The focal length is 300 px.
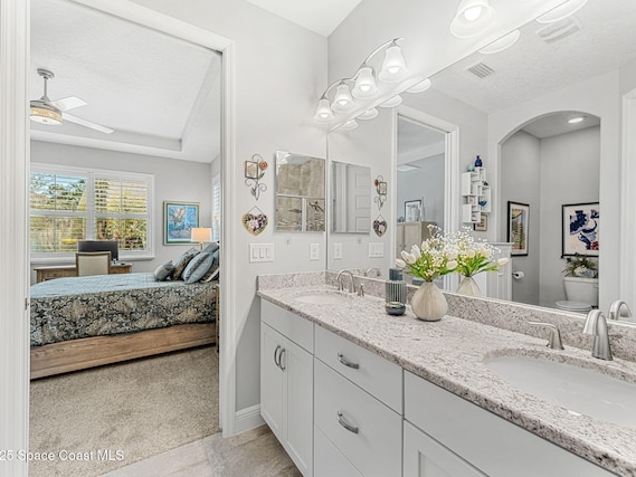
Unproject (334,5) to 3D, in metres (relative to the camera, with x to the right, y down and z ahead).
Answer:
(0.11, -1.52, 1.95)

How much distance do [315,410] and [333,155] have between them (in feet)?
5.38

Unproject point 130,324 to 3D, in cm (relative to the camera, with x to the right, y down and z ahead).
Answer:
(-178, 82, 293)

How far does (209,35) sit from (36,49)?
1957 millimetres

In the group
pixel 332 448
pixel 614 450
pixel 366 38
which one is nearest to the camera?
pixel 614 450

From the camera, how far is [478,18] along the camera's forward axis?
1.20 meters

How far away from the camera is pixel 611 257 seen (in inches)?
35.4

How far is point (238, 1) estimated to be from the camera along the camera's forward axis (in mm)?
1888

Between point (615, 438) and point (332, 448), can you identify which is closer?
point (615, 438)

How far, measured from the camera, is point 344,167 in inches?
85.3

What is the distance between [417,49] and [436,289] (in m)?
1.25

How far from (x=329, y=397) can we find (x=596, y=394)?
849 millimetres

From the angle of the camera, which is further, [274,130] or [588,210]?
[274,130]

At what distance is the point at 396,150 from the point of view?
5.74 ft

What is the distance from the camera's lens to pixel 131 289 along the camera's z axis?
3.00 meters

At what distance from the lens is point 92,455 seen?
1.71 meters

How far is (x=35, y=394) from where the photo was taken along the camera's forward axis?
2331mm

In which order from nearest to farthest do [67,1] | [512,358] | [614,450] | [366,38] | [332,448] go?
[614,450] → [512,358] → [332,448] → [67,1] → [366,38]

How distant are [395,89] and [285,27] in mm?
952

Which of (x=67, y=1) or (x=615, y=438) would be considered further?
(x=67, y=1)

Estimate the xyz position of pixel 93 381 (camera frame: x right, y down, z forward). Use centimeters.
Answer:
(-184, 118, 256)

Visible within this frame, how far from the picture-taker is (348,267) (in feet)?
6.95

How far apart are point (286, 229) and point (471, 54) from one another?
1405mm
